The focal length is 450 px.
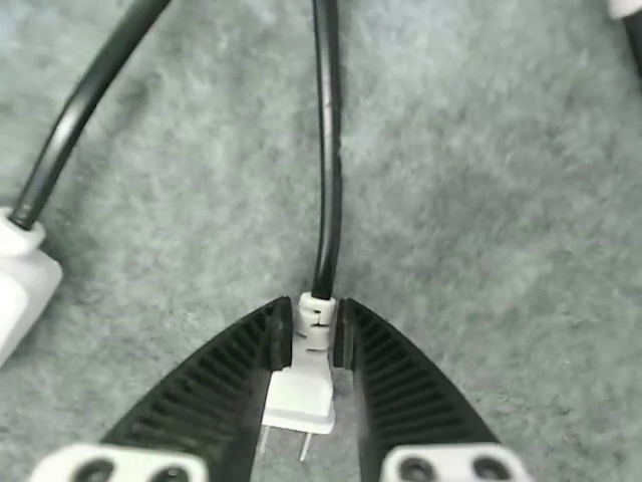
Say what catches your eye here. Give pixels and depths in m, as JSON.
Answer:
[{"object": "held plug", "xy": [302, 387], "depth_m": 0.130}]

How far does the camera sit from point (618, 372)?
153 millimetres

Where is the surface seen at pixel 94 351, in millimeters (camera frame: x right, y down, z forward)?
(-66, 35, 137)

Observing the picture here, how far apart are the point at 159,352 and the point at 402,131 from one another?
0.098 metres

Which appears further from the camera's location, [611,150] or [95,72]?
[611,150]

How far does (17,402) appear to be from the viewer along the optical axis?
0.138 meters

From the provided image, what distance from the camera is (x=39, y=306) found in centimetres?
12.8

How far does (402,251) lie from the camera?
0.137 meters

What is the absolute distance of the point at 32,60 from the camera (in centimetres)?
11.6

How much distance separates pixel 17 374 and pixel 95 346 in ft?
0.079

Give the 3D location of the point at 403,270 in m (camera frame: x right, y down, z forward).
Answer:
(0.027, 0.010, 0.138)

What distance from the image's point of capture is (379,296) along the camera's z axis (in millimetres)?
140

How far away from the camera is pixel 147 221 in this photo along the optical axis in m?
0.129

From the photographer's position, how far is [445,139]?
12.8cm

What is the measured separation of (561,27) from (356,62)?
0.054 m

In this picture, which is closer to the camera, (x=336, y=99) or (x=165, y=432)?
(x=165, y=432)

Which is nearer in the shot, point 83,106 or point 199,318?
point 83,106

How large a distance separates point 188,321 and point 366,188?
67mm
